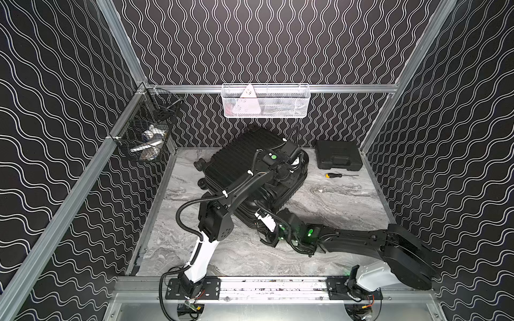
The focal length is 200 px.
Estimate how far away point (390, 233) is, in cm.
47.3
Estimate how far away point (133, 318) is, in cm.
111.3
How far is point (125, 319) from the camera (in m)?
0.71
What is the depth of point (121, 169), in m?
0.80
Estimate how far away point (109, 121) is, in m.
0.73
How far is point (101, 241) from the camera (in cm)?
69.6
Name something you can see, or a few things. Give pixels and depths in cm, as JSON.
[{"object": "black plastic tool case", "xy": [342, 155], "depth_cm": 112.6}, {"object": "yellow black handled screwdriver", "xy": [328, 175], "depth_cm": 107.7}, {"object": "black wire mesh basket", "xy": [143, 134], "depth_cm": 85.5}]
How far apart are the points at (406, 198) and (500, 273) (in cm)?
39.5
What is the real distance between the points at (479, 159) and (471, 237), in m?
0.24
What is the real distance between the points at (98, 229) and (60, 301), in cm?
20.4
